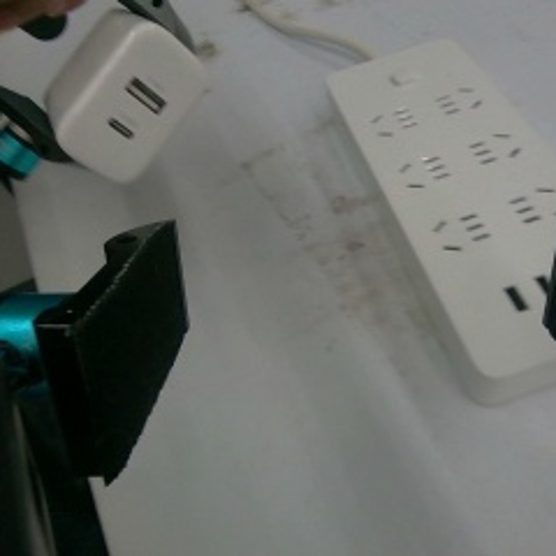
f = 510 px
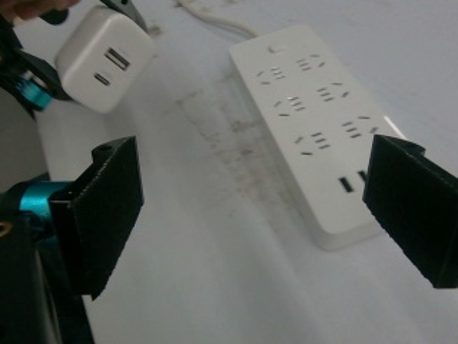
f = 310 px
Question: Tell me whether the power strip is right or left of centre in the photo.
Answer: right

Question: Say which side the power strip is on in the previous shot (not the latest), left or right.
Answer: right

